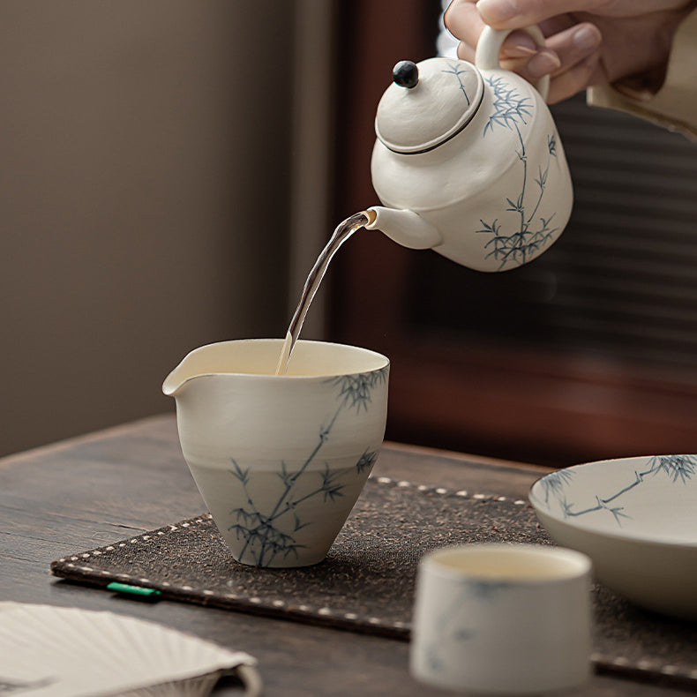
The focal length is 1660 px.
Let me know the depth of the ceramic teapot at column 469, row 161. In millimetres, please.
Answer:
approx. 690mm
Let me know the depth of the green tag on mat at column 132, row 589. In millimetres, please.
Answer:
approx. 635mm
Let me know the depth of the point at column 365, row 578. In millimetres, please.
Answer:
approx. 653mm
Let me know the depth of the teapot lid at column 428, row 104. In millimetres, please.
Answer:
approx. 685mm
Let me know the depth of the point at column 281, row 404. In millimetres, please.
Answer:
approx. 644mm
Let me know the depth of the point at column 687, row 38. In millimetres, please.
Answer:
approx. 902mm
